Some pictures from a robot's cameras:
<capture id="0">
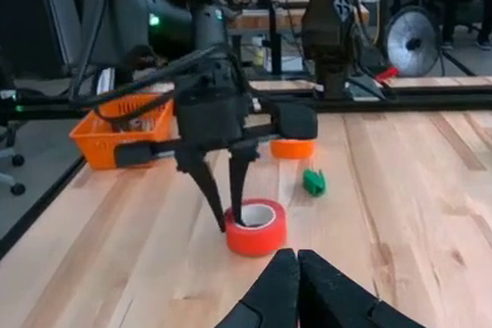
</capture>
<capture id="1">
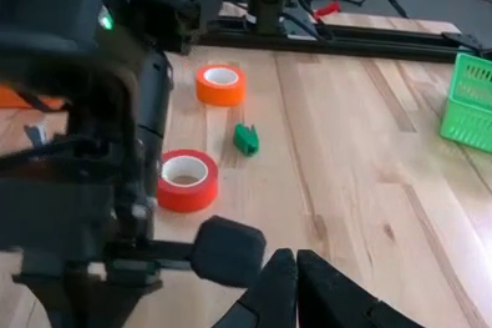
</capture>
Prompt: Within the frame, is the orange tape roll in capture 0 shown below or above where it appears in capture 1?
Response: below

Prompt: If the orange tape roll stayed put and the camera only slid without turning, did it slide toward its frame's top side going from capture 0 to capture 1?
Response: no

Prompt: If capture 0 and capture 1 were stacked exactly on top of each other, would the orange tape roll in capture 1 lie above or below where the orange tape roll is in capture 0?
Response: above

